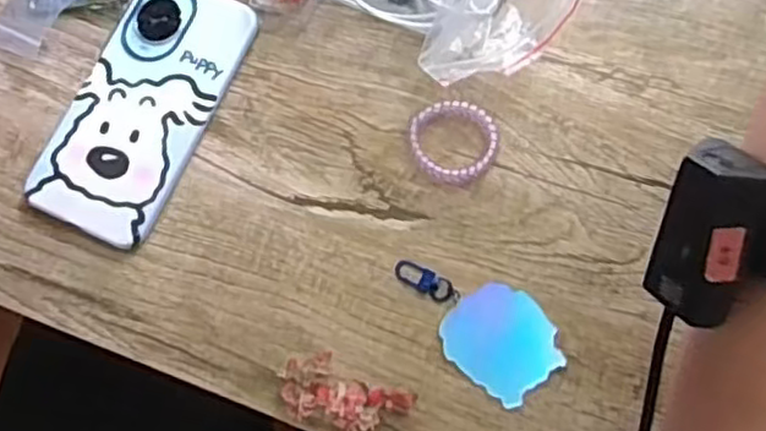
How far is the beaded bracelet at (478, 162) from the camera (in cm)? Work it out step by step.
Opposite edges: (407, 143), (500, 143)
Real span: about 5.4 cm
Span in pixels = 500 - 407 = 93 px
Focal length: about 770 px
Depth = focal length * real span / span in pixels = 770 * 5.4 / 93 = 44.7 cm
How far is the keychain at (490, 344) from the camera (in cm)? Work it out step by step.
Opposite edges: (402, 260), (533, 390)
Real span: about 10.2 cm
Span in pixels = sqrt((533 - 402)^2 + (390 - 260)^2) = 185 px
Depth = focal length * real span / span in pixels = 770 * 10.2 / 185 = 42.5 cm
